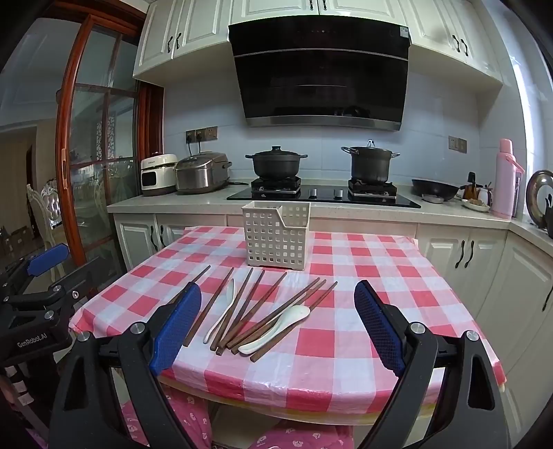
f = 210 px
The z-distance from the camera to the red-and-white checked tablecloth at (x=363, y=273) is 465 millimeters.
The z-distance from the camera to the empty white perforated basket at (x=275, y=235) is 477 millimeters.
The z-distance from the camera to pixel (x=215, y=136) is 1295 millimeters.
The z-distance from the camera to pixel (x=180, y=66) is 945 millimeters.
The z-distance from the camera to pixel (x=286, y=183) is 953 millimeters.
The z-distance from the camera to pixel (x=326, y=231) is 747 millimeters.
